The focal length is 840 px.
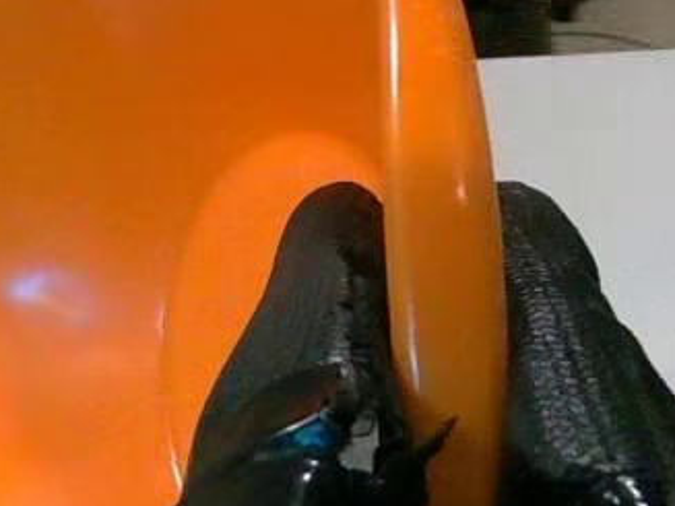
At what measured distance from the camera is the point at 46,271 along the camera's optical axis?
7.57 inches

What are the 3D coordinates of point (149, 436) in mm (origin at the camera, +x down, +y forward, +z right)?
(38, 183, -39)

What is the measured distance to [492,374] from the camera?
64mm

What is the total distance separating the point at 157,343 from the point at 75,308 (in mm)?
22

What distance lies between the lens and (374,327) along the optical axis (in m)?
0.066

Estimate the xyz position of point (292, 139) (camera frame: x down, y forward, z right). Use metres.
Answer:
(-0.021, 0.150, -0.008)

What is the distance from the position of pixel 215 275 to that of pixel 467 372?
113 millimetres

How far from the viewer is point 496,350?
0.064 meters

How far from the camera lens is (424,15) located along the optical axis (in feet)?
0.228

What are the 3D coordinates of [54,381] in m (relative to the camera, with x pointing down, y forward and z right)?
(0.027, 0.191, -0.062)

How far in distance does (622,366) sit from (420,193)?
0.020 meters

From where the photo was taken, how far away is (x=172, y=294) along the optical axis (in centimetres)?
18.2

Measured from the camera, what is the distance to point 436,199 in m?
0.065

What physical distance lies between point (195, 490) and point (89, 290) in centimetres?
13.6

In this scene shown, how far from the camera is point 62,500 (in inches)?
7.26

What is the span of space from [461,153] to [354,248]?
0.013m

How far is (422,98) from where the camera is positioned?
66mm
